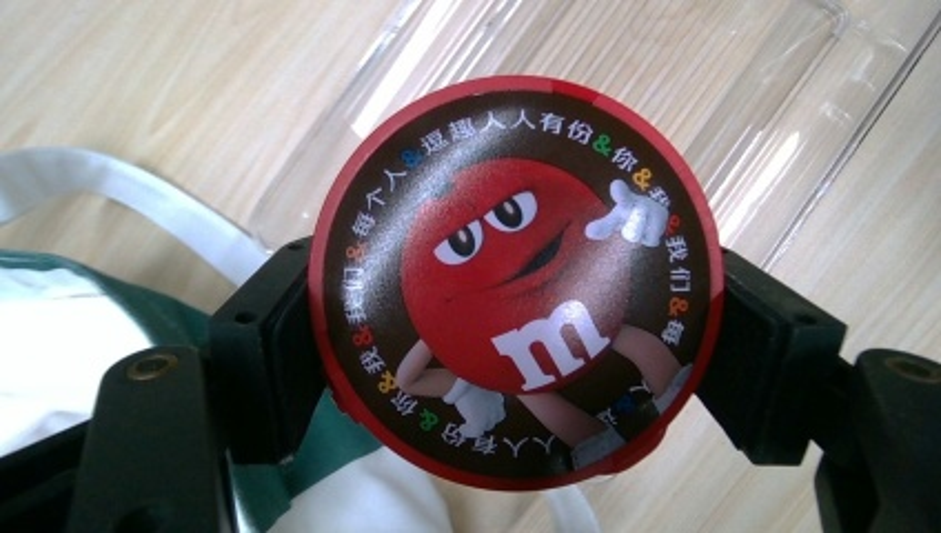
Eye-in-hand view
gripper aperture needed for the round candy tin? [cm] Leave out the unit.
6.5
